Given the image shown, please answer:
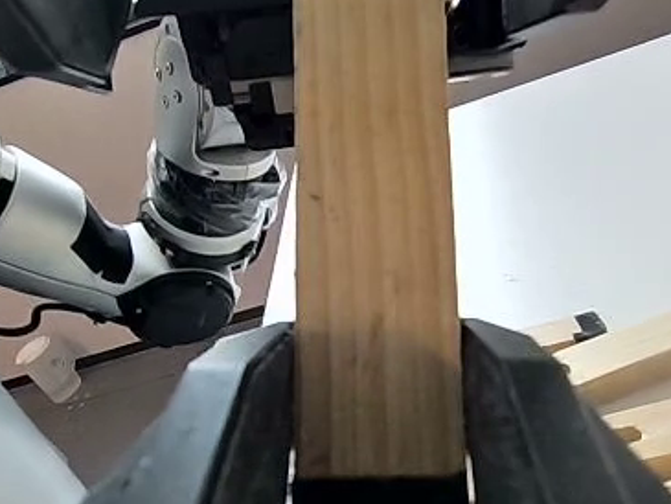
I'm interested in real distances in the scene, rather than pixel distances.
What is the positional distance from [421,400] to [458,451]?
1.0 centimetres

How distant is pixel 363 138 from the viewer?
4.11 inches

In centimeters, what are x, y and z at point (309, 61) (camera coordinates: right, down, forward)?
(-0.4, -3.5, 11.0)

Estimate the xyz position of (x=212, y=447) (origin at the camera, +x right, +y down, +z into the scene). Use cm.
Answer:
(-1.4, 2.2, 6.3)

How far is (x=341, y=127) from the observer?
0.346 ft

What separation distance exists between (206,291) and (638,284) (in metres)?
0.31

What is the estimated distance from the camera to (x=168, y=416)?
6.9 centimetres

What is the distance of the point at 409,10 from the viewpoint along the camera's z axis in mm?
109

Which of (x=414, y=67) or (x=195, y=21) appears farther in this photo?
(x=195, y=21)

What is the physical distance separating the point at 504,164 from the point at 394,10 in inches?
20.68

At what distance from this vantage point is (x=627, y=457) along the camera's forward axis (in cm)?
5.9

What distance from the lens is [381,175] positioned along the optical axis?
10.2 cm

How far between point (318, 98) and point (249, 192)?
26.2 centimetres

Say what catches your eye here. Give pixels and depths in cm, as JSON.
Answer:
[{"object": "crossbar", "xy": [368, 197], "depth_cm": 10.1}]

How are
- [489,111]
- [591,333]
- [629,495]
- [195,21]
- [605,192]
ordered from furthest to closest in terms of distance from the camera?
[489,111], [605,192], [591,333], [195,21], [629,495]

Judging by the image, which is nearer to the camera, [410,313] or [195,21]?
[410,313]

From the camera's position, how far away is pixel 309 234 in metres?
0.10

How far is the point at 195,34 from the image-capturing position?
17.3 centimetres
